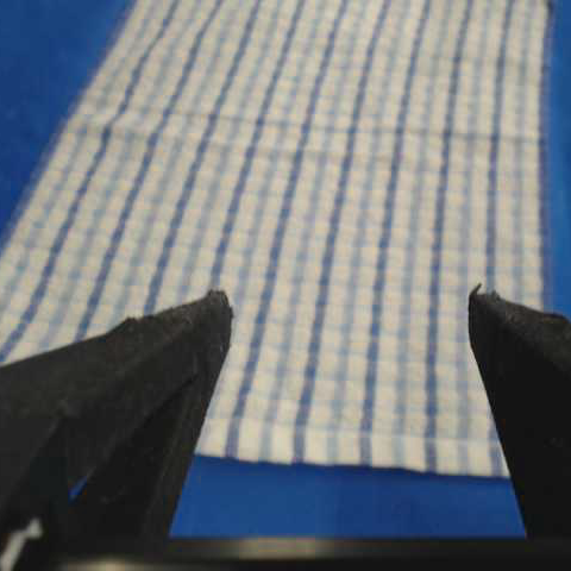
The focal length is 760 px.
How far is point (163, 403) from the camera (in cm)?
13.6
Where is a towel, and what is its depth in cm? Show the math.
Location: (328, 177)
Opposite edges: (13, 227), (541, 238)
Apparent size = √((541 - 13)² + (238 - 227)²) = 528 px
Actual size ≈ 26.3 cm
Depth = focal length · actual size / apparent size = 760 · 26.3 / 528 = 37.9 cm
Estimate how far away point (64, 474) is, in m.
0.091
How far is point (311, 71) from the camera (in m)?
0.452
